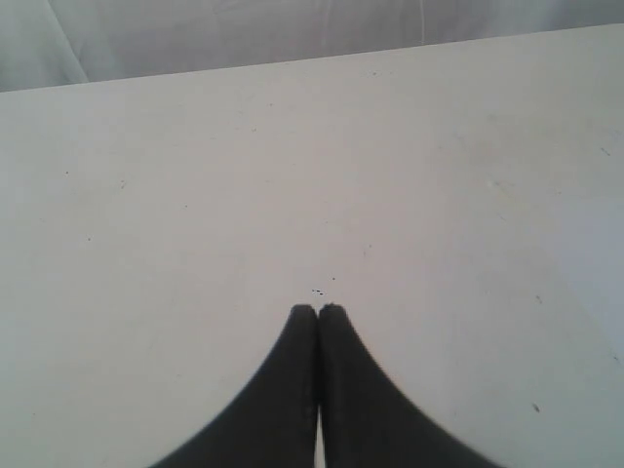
Q1. So how far away from us is point 87,259 in this picture in mm? Roughly is fine.
A1. 382

Q2. Give me the range from the camera to point 376,433. [mm] Roughly is fine.
A2. 67

Q3. Does point 296,164 lie beyond 300 millimetres of the camera?
A3. yep

Q4. How far off is point 314,298 from point 246,344 in mm? Roughly is fine.
A4. 54

Q5. need distance point 463,296 to point 296,164
[mm] Roughly is fine.
A5. 215

Q6. What's the depth to point 314,298 in mm? Roughly is fine.
A6. 319

Q7. Please tell me the depth of point 246,344 as seen from the camera. [mm] Roughly is fine.
A7. 295

Q8. Let me know the depth of point 463,296. [mm] Roughly is fine.
A8. 306

